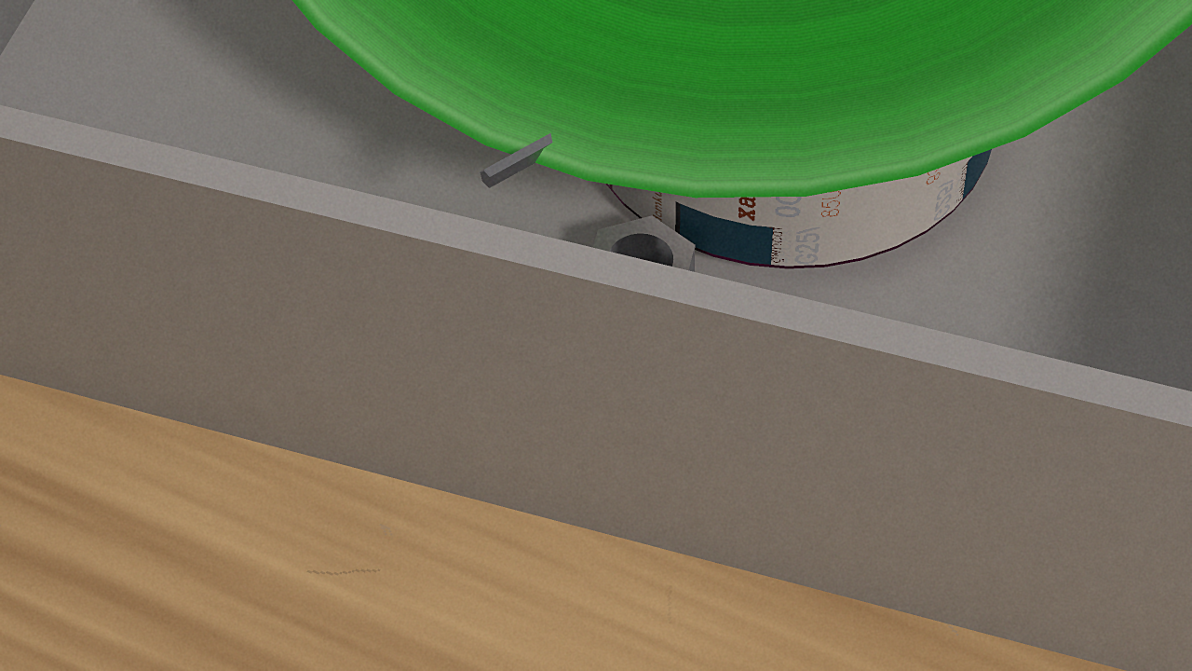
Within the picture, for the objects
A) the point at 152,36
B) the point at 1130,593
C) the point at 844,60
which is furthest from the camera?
the point at 152,36

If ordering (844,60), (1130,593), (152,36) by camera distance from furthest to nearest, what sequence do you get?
(152,36) → (844,60) → (1130,593)

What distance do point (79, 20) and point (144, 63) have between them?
2.0 centimetres

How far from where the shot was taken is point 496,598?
1.576ft

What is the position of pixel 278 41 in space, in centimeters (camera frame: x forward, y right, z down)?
(56.1, -6.7, -6.2)

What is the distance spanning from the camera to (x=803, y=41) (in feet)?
1.64

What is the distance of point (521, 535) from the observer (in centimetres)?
48.8

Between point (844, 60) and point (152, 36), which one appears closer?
point (844, 60)

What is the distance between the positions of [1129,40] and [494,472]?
5.46 inches

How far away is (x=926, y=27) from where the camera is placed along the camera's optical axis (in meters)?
0.49

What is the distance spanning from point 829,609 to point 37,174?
0.524ft

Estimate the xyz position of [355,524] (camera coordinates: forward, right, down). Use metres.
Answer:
(0.491, -0.045, 0.035)

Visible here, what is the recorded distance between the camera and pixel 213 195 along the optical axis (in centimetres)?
44.3

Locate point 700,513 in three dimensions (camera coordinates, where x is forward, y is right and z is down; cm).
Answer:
(47.3, 1.9, 3.2)

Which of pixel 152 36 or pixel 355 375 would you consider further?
pixel 152 36

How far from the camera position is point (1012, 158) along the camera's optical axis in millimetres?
537

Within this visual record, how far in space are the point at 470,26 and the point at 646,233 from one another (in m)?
0.05

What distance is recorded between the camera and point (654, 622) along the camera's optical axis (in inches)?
18.77

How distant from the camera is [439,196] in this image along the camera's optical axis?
534 mm

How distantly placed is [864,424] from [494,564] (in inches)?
3.31

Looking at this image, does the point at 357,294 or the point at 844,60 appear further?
the point at 844,60

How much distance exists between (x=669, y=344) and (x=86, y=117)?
0.557ft

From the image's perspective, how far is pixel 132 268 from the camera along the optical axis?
1.538 ft
